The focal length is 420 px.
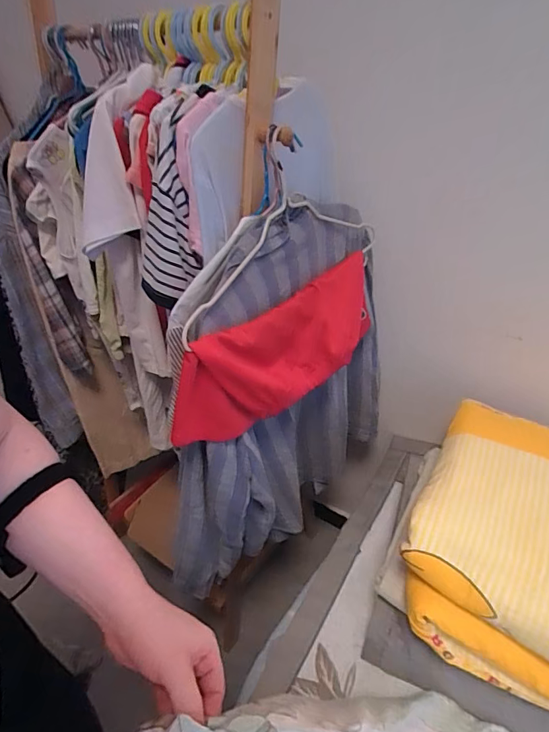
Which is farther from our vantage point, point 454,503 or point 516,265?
point 516,265

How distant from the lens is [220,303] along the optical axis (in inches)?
21.27

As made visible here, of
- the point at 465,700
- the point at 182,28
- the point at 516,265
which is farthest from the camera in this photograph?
the point at 516,265

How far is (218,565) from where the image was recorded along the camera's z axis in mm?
813

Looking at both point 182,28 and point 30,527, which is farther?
point 182,28

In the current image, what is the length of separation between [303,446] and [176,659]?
601mm

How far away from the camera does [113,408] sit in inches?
42.12

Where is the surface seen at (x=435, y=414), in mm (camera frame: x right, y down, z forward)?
(414, 124, 1083)

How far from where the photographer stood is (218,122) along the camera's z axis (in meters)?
0.498

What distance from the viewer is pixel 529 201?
62.5 cm

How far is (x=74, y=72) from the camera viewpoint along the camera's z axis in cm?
74.1

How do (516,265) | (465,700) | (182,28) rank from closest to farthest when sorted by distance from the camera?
1. (182,28)
2. (465,700)
3. (516,265)

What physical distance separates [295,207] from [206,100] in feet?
0.575

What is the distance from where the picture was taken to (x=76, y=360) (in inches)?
36.43

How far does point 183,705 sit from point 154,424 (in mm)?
629

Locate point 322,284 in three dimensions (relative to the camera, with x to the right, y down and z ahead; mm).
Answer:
(78, -132, 672)

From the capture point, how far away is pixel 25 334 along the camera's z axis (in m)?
0.916

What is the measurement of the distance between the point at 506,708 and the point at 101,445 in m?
0.985

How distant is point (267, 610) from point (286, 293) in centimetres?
104.7

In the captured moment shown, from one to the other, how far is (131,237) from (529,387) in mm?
933

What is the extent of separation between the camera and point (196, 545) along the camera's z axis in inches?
29.02

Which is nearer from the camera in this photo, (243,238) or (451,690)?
(243,238)

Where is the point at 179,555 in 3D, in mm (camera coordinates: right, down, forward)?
(-167, 333, 745)
